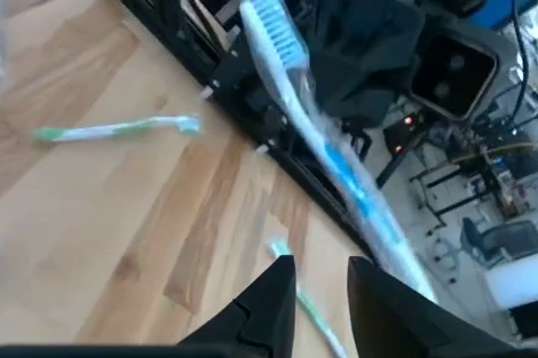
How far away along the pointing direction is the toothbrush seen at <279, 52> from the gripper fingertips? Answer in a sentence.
Along where the gripper points, the separation between its tips and the toothbrush seen at <279, 52> is 7 centimetres.

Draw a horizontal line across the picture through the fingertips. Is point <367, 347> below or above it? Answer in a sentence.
In the picture, point <367, 347> is below the fingertips.

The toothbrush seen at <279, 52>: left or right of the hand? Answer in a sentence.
For alignment with the toothbrush seen at <279, 52>, the direction of travel is left.

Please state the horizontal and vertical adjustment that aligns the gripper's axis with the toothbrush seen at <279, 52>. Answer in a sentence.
The sideways and vertical offset from the gripper's axis to the toothbrush seen at <279, 52> is 1 centimetre to the left and 6 centimetres up.

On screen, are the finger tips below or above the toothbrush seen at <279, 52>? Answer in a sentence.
In the photo, the finger tips are below the toothbrush seen at <279, 52>.

